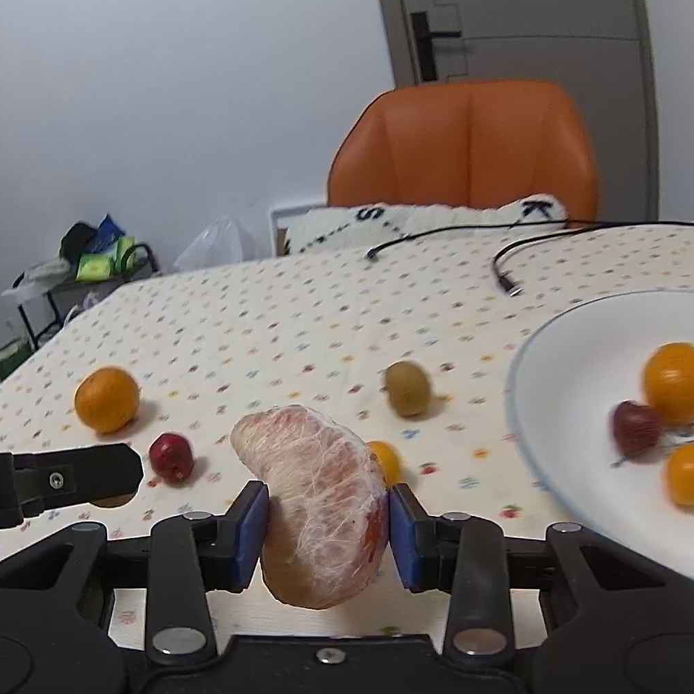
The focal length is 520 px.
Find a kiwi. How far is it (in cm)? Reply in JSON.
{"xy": [407, 388], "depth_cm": 25.6}
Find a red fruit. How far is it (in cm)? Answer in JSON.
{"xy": [635, 429], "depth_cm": 18.9}
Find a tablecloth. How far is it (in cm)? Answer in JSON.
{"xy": [247, 328], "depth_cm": 40.1}
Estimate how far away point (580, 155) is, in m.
0.653
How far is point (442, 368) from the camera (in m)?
0.301
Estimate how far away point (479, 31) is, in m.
1.305
